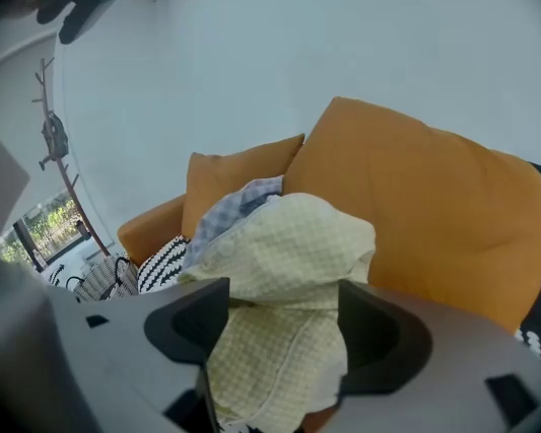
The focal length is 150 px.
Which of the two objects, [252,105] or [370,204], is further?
[252,105]

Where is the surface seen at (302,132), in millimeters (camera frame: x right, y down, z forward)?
(107, -280, 460)

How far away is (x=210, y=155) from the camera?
55.9 cm

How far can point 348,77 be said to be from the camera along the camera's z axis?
0.282m

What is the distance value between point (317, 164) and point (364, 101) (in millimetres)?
169

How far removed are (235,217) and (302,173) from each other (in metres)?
0.141

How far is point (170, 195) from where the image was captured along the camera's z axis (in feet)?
3.893

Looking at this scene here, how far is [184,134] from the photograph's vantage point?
956 millimetres

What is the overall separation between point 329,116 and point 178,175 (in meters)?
1.235

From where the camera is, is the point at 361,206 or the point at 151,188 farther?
the point at 151,188

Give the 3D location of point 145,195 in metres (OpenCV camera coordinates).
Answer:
(-1.077, -0.167, 1.120)

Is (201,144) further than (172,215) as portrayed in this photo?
Yes

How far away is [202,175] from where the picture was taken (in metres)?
0.530

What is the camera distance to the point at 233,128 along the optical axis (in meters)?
0.682

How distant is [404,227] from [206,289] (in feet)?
0.690

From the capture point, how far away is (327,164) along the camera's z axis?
0.236 m

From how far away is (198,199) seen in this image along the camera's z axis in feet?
1.748

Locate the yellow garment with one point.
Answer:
[287,239]
